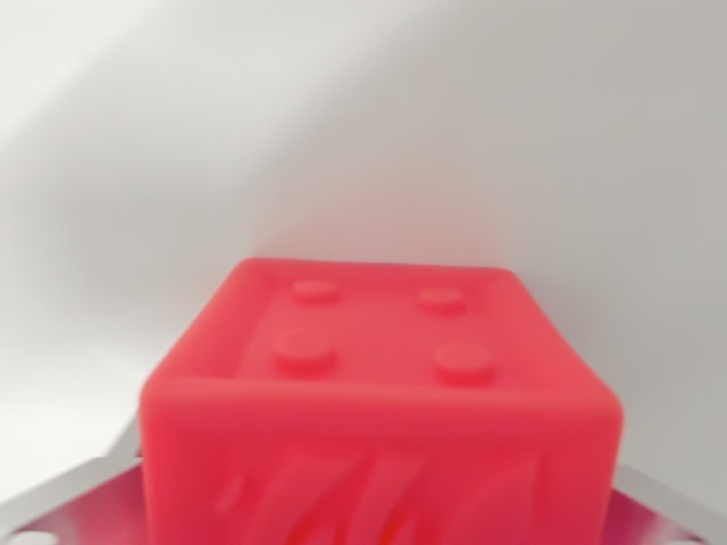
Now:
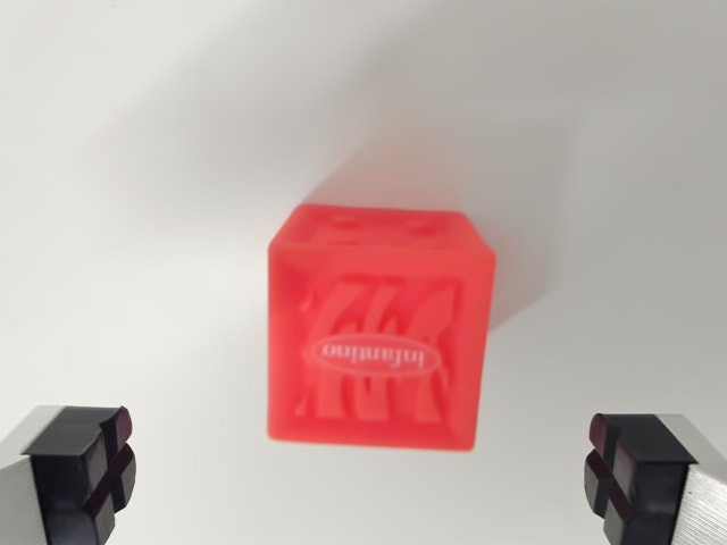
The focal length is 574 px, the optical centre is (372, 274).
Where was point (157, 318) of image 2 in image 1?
[25, 434]
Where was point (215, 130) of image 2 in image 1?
[101, 135]
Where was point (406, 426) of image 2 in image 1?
out of view
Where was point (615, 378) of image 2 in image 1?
out of view
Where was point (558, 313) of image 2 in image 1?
[667, 431]
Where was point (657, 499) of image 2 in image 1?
out of view
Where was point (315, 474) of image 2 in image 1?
out of view
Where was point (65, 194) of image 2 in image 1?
out of view
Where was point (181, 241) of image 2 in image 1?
[55, 316]
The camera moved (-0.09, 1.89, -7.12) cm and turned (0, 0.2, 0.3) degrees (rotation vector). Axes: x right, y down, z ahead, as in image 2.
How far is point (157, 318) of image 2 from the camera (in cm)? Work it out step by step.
Same point in image 1: (25, 434)
Lens distortion: small
Corrected for the turn = (25, 434) rotated by (0, -0.2, -0.3) degrees = (23, 436)
Parallax in x = 23 - 157 = -134 px
Pixels from centre = 23 - 372 = -349 px
Depth = (focal length · move right - pixels from centre · move ahead) / parallax = (574 · (-0.09) - (-349) · (-7.12)) / (-134) = (-51.66 - 2484.88) / (-134) = -2536.54 / (-134) = 18.9 cm
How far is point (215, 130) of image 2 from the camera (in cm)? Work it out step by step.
Same point in image 1: (101, 135)
Lens distortion: small
Corrected for the turn = (101, 135) rotated by (0, -0.2, -0.3) degrees = (98, 136)
Parallax in x = 98 - 215 = -117 px
Pixels from centre = 98 - 372 = -274 px
Depth = (focal length · move right - pixels from centre · move ahead) / parallax = (574 · (-0.09) - (-274) · (-7.12)) / (-117) = (-51.66 - 1950.88) / (-117) = -2002.54 / (-117) = 17.1 cm
